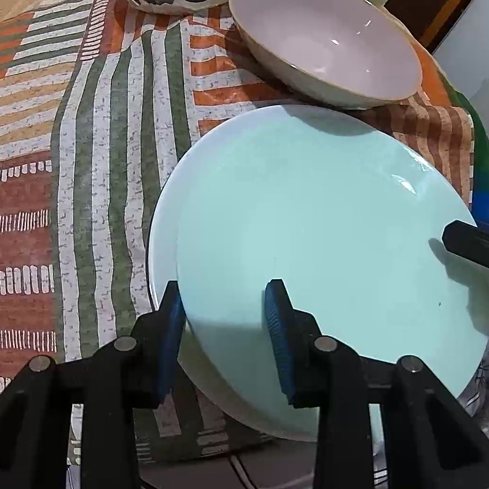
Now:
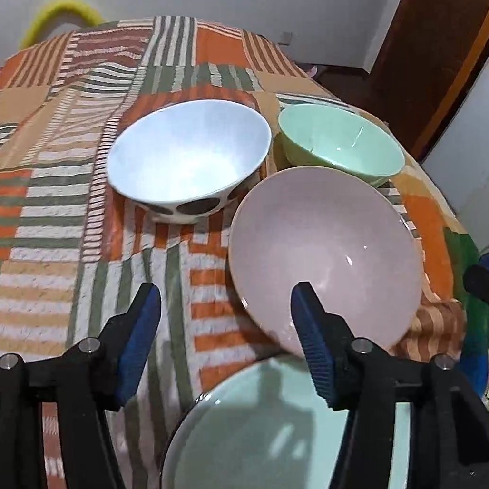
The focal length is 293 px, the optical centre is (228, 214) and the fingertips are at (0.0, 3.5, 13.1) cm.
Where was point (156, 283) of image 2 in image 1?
[156, 56]
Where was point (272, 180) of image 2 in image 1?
out of view
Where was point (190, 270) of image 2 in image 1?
[190, 36]
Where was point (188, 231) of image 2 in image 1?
[188, 15]
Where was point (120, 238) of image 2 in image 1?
[119, 38]
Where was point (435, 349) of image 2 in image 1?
[446, 157]
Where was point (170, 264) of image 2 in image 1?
[170, 33]
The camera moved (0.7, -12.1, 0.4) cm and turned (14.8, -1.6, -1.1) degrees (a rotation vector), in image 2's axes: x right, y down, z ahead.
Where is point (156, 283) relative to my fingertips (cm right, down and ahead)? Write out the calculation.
Match in image 1: (156, 56)
Lens distortion: too large to triangulate
Depth by eye: about 20.4 cm
Right of the camera: about -5.2 cm
Down from the camera: about 5.1 cm
From the fingertips = (right, down, depth) - fingertips = (-5.2, 5.1, 20.4) - (0.0, 3.5, 13.1) = (-5.2, 1.6, 7.3) cm
Would closing now pinch that exact spot? no
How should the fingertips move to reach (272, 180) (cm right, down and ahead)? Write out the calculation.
Match in image 1: out of view, so can't triangulate
Depth by eye: about 22.3 cm
Right of the camera: about 3.5 cm
Down from the camera: about -2.6 cm
From the fingertips = (right, down, depth) - fingertips = (3.5, -2.6, 22.3) - (0.0, 3.5, 13.1) = (3.5, -6.1, 9.2) cm
Would closing now pinch that exact spot? no
